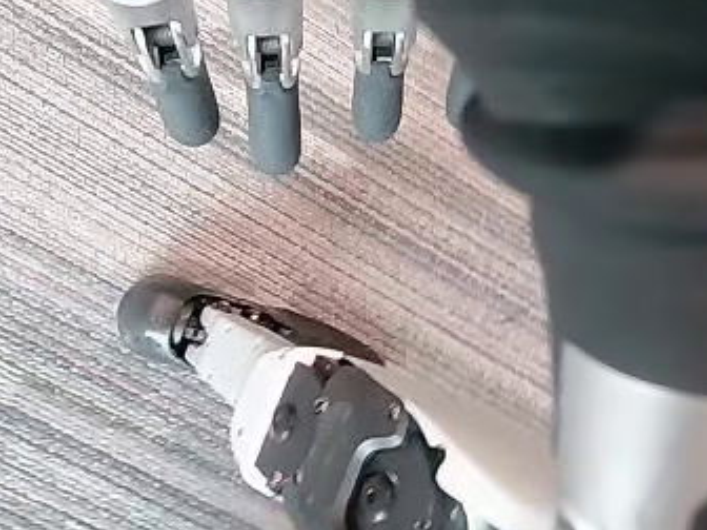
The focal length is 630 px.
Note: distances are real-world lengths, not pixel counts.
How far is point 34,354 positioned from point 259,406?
28.0 centimetres

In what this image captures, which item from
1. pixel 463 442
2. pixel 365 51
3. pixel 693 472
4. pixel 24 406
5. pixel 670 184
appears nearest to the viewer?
pixel 670 184

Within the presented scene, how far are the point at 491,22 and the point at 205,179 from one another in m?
0.508

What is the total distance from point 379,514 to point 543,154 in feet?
0.633

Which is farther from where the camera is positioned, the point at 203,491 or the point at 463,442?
the point at 203,491

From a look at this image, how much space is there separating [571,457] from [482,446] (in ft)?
0.463

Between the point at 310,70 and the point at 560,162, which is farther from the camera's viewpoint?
the point at 310,70

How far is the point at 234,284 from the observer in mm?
535

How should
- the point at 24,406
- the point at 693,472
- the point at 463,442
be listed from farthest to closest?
the point at 24,406 → the point at 463,442 → the point at 693,472

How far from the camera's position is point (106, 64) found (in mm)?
523

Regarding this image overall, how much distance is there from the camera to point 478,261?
0.593 m

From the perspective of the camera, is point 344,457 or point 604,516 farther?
point 344,457

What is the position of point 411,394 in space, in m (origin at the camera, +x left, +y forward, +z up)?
(-0.021, 0.238, -0.048)

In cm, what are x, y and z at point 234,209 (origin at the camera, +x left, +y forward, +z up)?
(10.2, 54.0, 4.8)

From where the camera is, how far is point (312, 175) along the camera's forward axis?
1.833 ft

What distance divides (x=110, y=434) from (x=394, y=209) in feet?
1.007

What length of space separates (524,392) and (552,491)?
0.398 m

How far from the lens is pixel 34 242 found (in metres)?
0.501

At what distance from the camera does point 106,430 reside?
0.508 m

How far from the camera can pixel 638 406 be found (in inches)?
2.69

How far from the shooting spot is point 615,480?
7.9 centimetres

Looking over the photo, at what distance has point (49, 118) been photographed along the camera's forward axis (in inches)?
20.05

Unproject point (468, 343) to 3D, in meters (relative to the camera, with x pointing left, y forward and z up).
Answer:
(-0.103, 0.582, -0.070)
